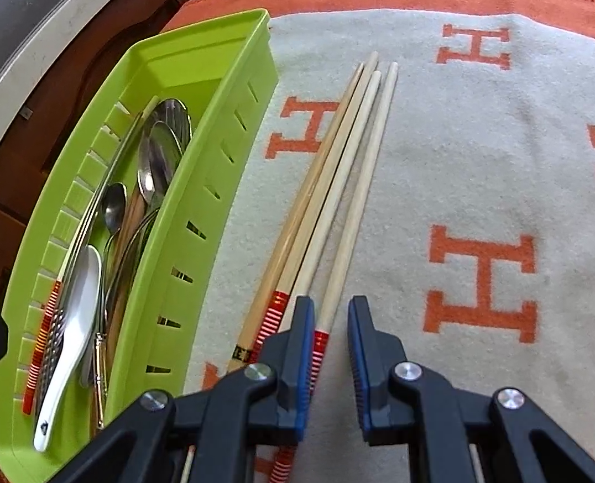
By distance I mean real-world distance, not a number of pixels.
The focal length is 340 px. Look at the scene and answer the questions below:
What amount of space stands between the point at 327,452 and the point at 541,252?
0.386 feet

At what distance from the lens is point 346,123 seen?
0.164m

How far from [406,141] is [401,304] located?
79 mm

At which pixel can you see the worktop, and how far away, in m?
[578,147], 0.121 m

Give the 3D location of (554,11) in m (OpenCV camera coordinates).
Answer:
(0.192, -0.174, 0.155)

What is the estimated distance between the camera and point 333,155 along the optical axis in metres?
0.159

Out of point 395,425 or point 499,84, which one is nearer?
point 395,425

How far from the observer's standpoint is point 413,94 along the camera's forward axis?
161 mm

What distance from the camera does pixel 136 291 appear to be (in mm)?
108

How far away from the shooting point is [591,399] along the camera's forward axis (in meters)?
0.084

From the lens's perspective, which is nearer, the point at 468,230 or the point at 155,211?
the point at 468,230

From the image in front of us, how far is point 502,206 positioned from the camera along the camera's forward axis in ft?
0.412

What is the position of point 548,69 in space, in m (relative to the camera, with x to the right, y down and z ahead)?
(0.148, -0.101, 0.141)

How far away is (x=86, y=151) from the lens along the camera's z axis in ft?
0.604

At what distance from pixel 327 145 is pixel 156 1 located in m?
0.390

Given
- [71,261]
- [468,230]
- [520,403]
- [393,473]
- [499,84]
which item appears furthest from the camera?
[71,261]

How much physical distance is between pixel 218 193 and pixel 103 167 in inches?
4.22

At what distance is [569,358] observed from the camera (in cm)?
9.4
